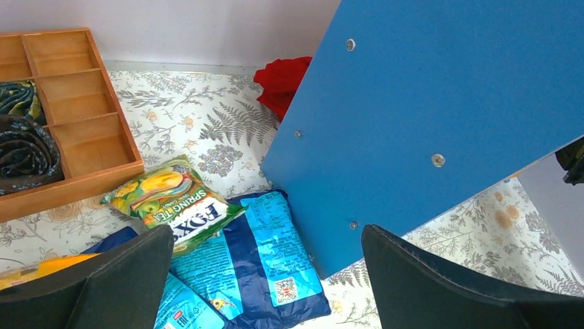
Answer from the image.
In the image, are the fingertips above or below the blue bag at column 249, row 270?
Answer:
In the image, the fingertips are above the blue bag at column 249, row 270.
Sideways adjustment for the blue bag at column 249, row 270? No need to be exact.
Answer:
1 inch left, roughly.
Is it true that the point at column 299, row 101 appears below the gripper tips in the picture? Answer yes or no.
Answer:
No.
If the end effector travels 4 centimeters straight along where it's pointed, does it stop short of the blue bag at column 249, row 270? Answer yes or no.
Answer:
Yes
